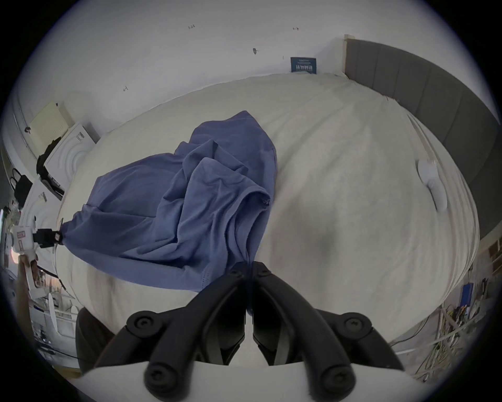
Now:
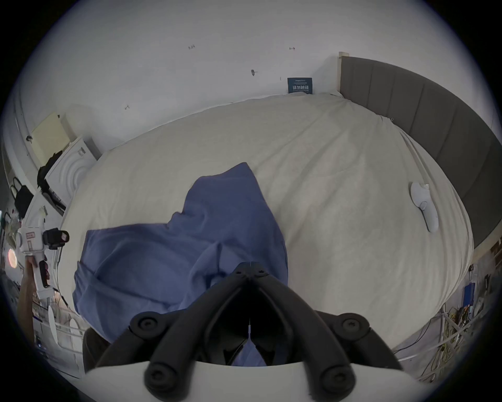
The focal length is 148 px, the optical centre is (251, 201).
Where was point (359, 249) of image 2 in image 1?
[366, 217]
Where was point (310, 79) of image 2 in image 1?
[314, 60]
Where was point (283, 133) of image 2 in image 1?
[284, 104]
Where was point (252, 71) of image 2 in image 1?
[253, 49]
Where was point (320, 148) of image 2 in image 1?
[323, 117]
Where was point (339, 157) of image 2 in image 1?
[342, 127]
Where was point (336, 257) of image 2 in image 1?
[341, 224]
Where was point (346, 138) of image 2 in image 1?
[349, 111]
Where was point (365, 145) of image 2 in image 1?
[369, 119]
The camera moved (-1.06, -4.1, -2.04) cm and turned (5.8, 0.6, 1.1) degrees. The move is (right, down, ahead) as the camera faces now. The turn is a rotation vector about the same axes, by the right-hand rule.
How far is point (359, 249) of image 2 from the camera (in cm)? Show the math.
Same point in image 1: (366, 217)
Lens distortion: too large to triangulate
Depth ≈ 19.7 cm
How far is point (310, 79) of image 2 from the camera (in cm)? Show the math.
Same point in image 1: (314, 60)
Lens distortion: too large to triangulate
Depth ≈ 73.7 cm
